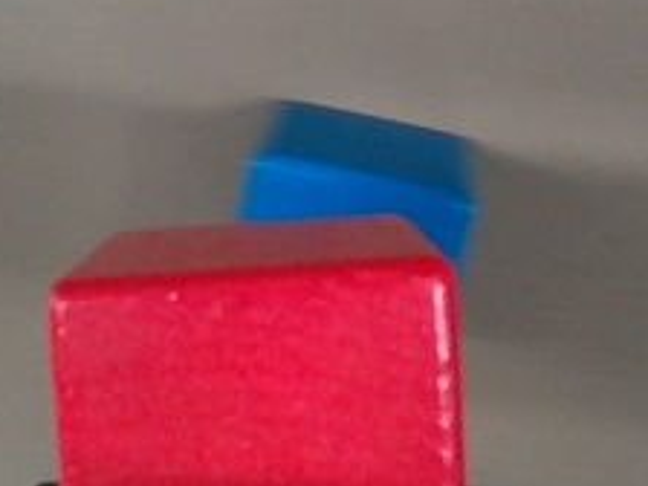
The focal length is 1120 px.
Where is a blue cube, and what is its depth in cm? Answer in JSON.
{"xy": [328, 160], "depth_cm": 24.8}
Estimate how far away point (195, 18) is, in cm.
28.2
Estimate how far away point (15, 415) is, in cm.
31.9
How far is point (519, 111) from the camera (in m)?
0.284
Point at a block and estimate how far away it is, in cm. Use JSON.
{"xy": [256, 377], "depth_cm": 13.7}
